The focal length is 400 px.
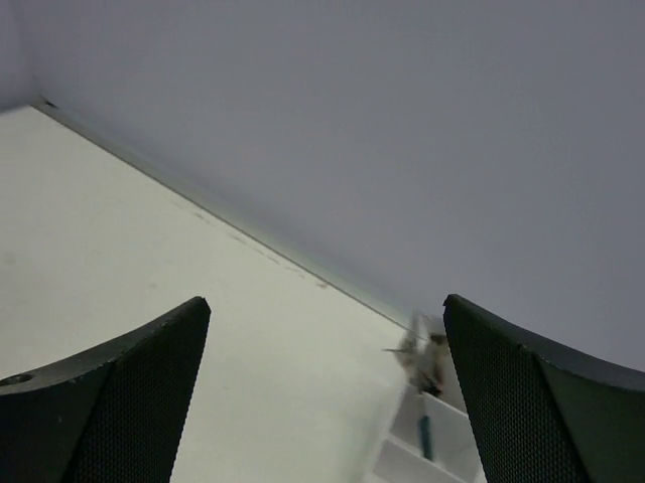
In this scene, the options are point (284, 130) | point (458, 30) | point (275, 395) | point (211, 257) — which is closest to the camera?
point (458, 30)

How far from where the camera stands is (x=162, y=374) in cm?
10.7

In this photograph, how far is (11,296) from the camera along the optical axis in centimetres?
47.8

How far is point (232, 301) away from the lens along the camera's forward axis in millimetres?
549

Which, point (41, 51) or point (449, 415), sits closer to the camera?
point (449, 415)

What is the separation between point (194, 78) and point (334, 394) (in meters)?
0.473

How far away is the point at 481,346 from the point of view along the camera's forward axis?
11.3 centimetres

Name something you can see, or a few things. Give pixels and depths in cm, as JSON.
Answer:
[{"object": "container", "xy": [403, 454], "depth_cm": 37.9}]

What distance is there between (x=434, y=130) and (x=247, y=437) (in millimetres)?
397

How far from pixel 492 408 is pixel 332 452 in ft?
1.276

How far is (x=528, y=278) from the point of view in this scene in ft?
1.598

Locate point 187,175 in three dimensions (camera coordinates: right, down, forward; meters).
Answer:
(-0.248, -0.126, 0.688)

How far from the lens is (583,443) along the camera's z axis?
68 mm

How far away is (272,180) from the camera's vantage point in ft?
1.958

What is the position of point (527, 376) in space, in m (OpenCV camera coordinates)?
(0.043, 0.028, 0.086)

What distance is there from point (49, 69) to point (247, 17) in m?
0.487

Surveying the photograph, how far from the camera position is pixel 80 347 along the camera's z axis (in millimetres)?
456

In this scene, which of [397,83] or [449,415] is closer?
[449,415]
